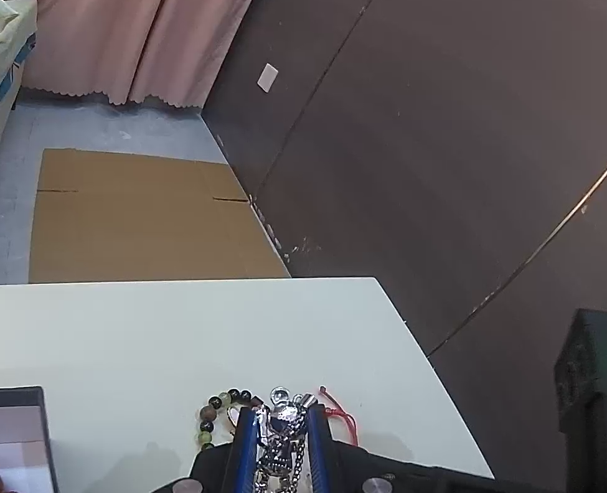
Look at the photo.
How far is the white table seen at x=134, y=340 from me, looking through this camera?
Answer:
roughly 21.9 cm
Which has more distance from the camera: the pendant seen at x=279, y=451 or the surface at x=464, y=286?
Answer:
the surface at x=464, y=286
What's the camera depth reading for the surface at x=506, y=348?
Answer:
roughly 60.1 cm
